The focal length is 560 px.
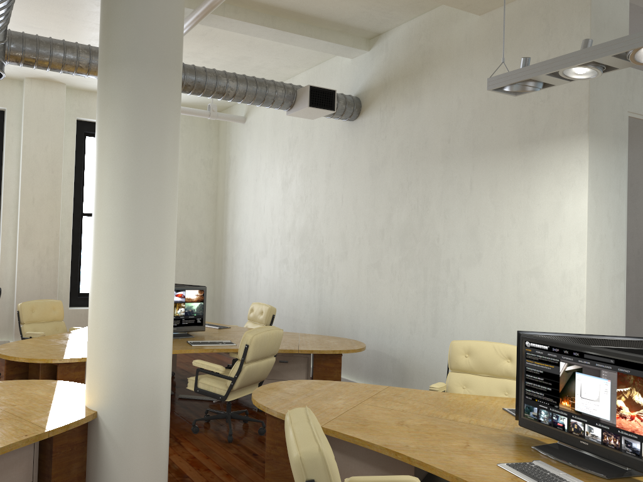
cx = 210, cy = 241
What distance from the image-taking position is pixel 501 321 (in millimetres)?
5205

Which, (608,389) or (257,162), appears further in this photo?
(257,162)

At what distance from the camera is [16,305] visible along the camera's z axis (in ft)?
29.5

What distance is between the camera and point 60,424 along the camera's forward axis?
9.69ft

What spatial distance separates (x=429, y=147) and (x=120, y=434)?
4.62m

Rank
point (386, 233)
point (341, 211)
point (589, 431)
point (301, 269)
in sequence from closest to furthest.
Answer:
point (589, 431) → point (386, 233) → point (341, 211) → point (301, 269)

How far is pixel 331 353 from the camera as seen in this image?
563cm

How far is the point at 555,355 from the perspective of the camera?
2.84 metres

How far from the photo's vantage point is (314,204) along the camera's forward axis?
7922mm

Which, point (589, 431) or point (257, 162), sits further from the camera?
point (257, 162)

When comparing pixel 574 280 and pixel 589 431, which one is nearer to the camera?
pixel 589 431

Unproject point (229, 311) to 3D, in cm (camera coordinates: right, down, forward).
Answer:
(35, 129, 1014)

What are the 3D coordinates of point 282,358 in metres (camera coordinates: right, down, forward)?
(0.77, 1.25, 5.91)

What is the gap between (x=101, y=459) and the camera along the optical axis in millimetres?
3190

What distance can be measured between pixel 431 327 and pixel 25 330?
15.3 ft

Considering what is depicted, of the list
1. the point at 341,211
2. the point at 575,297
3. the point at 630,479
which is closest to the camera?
the point at 630,479

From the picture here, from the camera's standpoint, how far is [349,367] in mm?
7109

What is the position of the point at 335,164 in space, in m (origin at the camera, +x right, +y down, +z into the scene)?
(1.69, -1.04, 7.54)

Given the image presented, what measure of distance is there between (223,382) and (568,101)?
12.6ft

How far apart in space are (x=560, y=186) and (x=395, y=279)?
2093mm

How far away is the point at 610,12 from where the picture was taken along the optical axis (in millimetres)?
4703

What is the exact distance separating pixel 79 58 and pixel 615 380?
16.5 feet

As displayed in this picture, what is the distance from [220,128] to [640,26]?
647 centimetres
